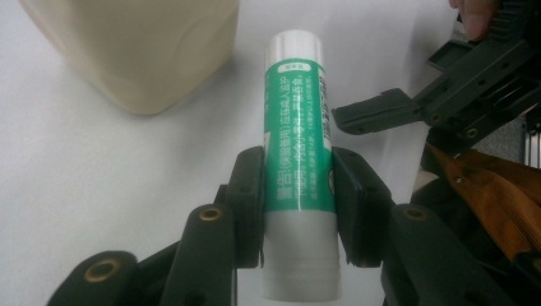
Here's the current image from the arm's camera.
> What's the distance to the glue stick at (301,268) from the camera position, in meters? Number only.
0.077
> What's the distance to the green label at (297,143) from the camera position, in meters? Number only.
0.082
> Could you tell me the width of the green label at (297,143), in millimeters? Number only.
20
